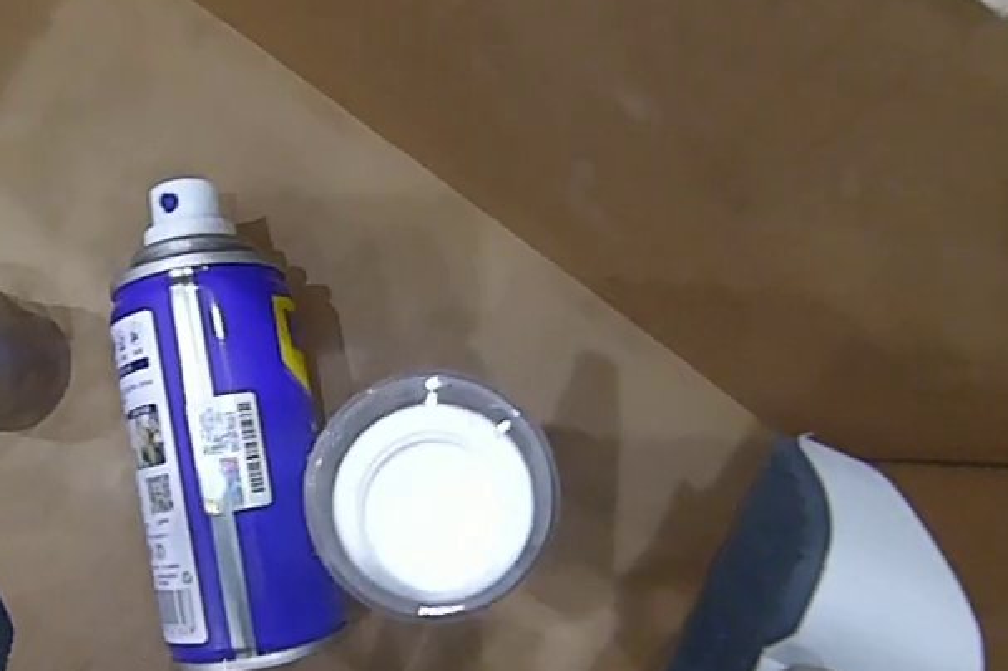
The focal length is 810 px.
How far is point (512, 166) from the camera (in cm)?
18.2
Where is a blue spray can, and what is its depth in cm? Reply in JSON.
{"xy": [216, 389], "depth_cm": 17.2}
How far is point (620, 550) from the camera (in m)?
0.218
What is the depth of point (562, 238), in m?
0.200
